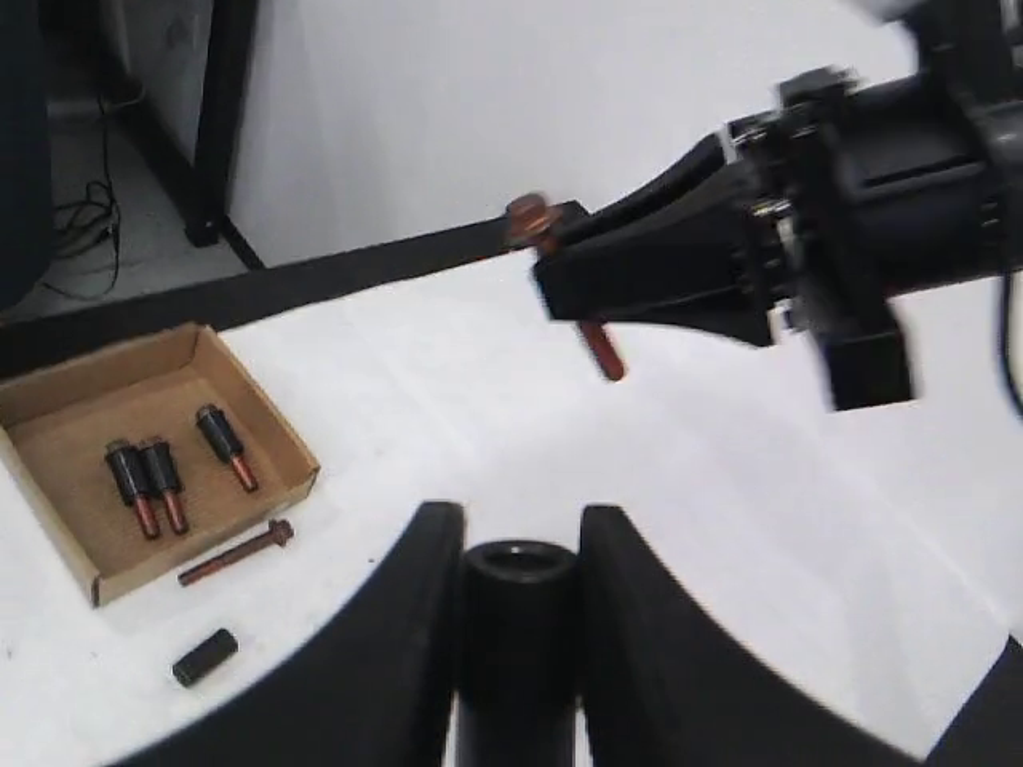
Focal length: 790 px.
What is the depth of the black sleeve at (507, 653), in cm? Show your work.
Physical span ≈ 1.5 cm
Edge pixels: (462, 652), (575, 656)
Span in the image = sqrt((575 - 462)^2 + (656 - 652)^2) = 113 px
Depth = focal length * physical span / span in the image = 790 * 1.5 / 113 = 10.5 cm
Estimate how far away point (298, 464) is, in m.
0.552
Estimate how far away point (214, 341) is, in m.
0.584
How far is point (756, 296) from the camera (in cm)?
22.9
